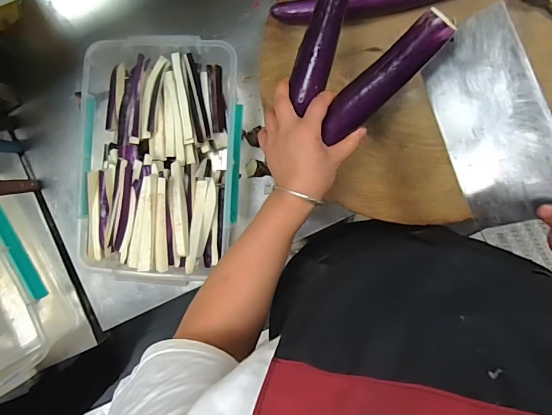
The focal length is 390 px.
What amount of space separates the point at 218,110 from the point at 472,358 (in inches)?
20.73

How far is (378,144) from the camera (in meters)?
0.61

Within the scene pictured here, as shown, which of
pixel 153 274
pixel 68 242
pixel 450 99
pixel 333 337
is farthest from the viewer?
pixel 68 242

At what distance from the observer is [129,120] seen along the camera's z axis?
0.61 m

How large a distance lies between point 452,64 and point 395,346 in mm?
360

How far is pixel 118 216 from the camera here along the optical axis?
584 millimetres

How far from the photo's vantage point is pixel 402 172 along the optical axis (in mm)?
613

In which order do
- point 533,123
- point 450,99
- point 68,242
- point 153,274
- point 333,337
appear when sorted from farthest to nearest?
point 68,242, point 153,274, point 450,99, point 533,123, point 333,337

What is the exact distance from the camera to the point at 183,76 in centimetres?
59.5

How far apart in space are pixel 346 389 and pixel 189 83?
0.51 meters

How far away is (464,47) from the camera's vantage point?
1.507 ft

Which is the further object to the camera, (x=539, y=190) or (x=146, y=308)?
(x=146, y=308)

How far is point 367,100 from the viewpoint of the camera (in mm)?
460

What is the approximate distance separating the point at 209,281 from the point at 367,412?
0.878ft

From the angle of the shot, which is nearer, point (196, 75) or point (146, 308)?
point (196, 75)

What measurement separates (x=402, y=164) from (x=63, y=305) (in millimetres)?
635

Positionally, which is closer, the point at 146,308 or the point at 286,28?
the point at 286,28

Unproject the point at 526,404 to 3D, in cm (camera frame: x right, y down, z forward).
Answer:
(12.1, 9.5, 21.7)

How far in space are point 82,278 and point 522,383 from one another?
2.307 ft

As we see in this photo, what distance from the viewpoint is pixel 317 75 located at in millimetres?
483

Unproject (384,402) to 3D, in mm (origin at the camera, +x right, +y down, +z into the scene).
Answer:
(55, 102, 222)

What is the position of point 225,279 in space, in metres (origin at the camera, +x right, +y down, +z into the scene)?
(-0.060, 0.079, 0.436)

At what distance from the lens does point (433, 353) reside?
0.24 m
